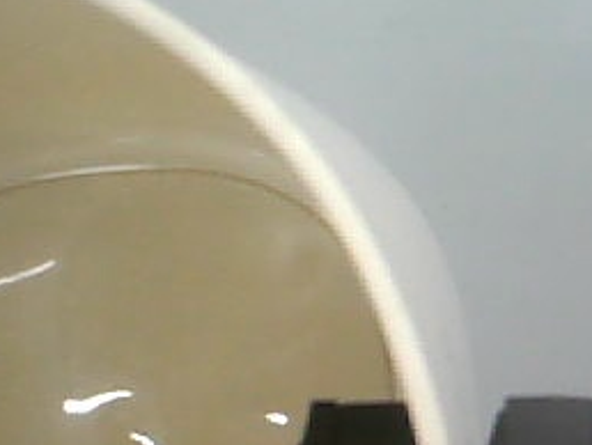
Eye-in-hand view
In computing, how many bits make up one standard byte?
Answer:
A standard byte is made up of eight bits.
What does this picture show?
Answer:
It shows a close, slightly blurry view of part of a round, pale-rimmed object with a glossy tan inside, set against a plain light grey-blue background, with two dark gripper tips at the bottom edge.
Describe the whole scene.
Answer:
A curved, cream-coloured rim sweeps from the top left to the bottom of the view, enclosing a shiny tan interior with bright reflections. Outside the rim is a plain, pale grey-blue surface. Two dark shapes, probably the tips of the gripper, poke in along the bottom edge.
Checking: how far is the point @ (8, 347) from my camera right now? Measure in metres.
Answer:
Approximately 0.21 m
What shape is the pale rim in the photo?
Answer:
It is curved, like part of a circle or oval.
nearer the camera? pixel (26, 3) or pixel (522, 386)
Answer:
Pixel (26, 3)
